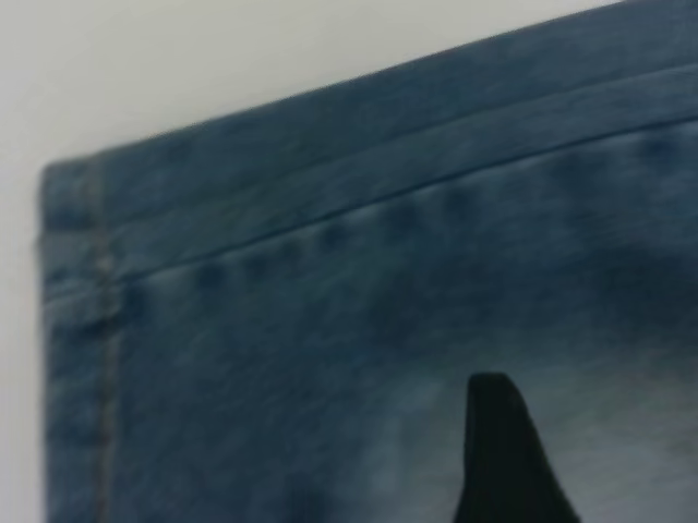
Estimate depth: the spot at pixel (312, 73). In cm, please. 21.4
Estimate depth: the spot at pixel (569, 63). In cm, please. 19.9
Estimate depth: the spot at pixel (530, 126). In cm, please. 19.7
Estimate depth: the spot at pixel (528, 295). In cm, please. 18.5
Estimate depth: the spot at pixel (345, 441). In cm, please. 18.6
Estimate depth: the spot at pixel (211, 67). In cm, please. 22.1
